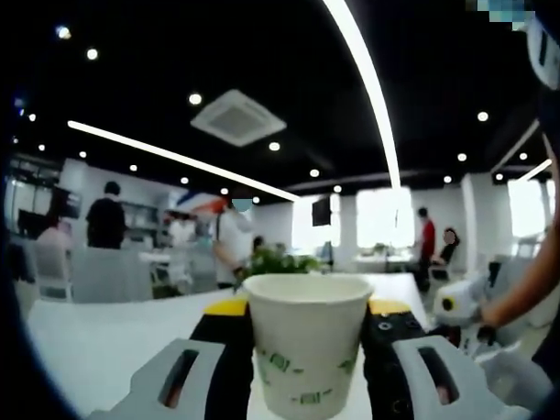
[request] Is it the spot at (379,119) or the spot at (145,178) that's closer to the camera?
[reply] spot at (379,119)
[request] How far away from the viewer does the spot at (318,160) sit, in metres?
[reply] 4.0
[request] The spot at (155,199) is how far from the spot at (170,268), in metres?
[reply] 3.0
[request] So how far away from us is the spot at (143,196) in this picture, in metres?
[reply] 4.1
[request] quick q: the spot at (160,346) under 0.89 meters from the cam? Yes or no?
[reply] Yes
